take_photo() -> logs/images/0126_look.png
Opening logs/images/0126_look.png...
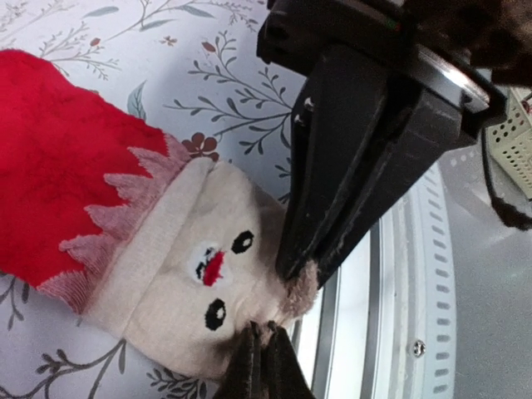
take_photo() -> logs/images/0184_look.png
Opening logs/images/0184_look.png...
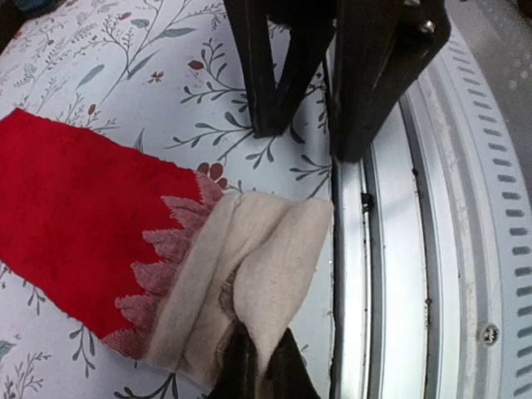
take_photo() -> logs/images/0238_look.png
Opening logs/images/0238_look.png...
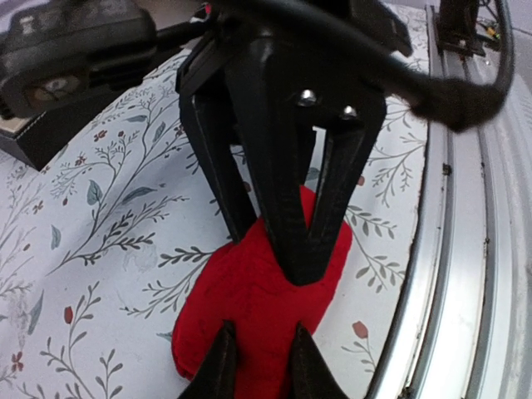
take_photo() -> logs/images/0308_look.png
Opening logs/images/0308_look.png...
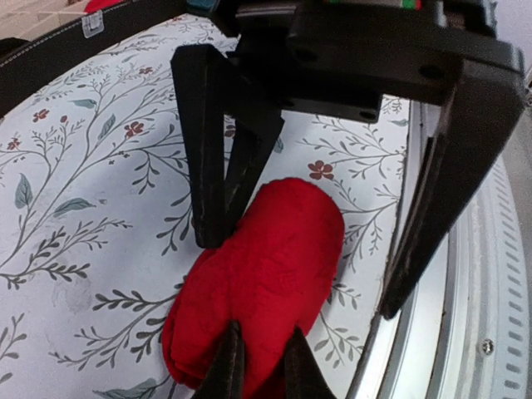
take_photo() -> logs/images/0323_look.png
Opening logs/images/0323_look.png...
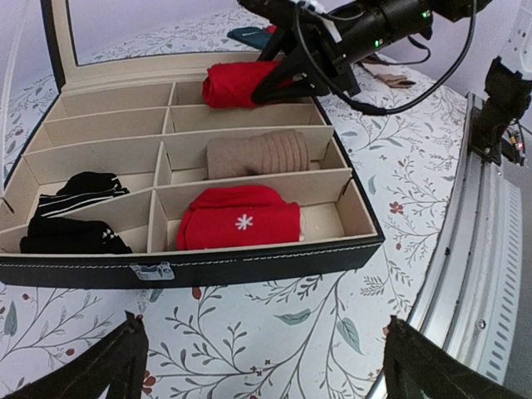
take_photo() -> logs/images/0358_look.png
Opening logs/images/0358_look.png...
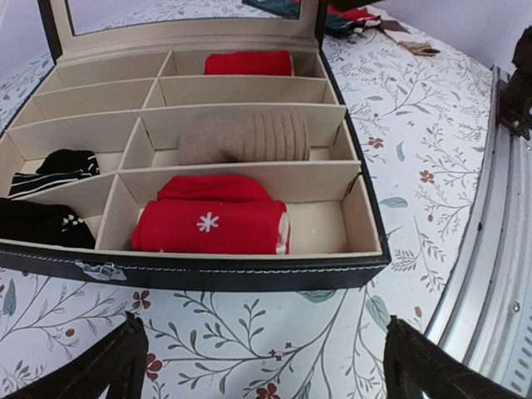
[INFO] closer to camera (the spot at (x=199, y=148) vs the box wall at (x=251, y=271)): The box wall at (x=251, y=271).
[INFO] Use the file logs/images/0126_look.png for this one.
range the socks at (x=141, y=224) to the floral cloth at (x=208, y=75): 4 inches.
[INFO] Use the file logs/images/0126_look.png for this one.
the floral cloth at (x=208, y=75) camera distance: 6 inches.
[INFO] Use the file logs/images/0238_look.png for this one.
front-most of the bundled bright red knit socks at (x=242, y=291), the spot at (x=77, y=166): The bundled bright red knit socks at (x=242, y=291).
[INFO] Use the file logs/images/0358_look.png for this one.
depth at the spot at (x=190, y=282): 6 inches.
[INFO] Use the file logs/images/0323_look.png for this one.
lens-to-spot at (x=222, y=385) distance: 6 inches.
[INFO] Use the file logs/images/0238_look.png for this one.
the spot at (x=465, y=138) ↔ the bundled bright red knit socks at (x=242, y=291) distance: 8 inches.
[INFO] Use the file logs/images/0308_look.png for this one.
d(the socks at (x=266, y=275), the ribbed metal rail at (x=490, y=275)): 7 inches.
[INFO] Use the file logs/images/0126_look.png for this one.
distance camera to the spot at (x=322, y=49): 3 inches.
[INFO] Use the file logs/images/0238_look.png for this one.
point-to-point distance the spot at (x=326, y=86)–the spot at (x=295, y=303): 3 inches.
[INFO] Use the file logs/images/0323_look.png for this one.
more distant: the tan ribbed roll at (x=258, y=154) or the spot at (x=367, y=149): The spot at (x=367, y=149).
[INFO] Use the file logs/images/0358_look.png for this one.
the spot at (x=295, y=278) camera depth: 6 inches.
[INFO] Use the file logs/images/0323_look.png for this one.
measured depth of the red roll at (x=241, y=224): 8 inches.
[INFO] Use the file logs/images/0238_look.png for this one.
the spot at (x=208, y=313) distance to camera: 4 inches.
